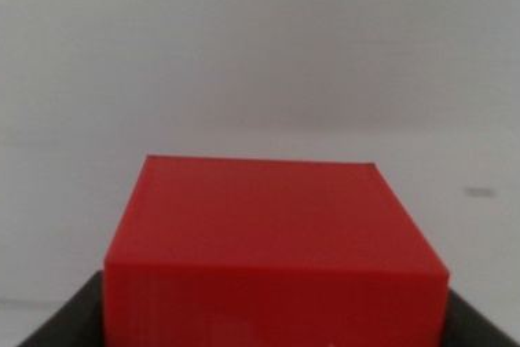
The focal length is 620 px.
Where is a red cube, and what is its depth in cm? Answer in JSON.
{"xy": [275, 273], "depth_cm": 9.4}
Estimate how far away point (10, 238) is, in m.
0.20
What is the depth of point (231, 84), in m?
0.19
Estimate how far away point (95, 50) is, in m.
0.19
